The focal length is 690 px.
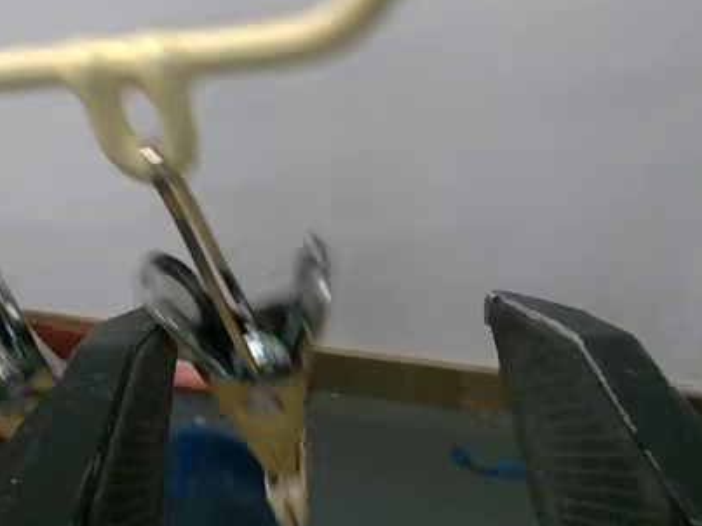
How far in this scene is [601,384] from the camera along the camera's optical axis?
7.6 cm

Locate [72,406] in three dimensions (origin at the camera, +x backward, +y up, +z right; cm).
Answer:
(-7.2, -1.6, -3.0)

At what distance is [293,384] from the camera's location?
0.121 meters

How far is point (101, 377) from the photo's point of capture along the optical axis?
0.076 metres

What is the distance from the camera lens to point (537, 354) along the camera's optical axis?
9.4 cm

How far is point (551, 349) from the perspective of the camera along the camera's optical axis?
0.290 feet

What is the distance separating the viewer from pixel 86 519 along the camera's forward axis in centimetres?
6.1

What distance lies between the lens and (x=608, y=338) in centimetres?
8.4

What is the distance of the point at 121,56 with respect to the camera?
9.9cm

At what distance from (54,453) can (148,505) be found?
0.060 feet

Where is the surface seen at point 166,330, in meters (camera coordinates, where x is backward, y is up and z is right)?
(-0.094, -0.010, -0.026)

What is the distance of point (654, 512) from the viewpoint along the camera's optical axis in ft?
0.221

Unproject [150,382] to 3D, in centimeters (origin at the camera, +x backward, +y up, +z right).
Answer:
(-8.3, -1.5, -2.5)
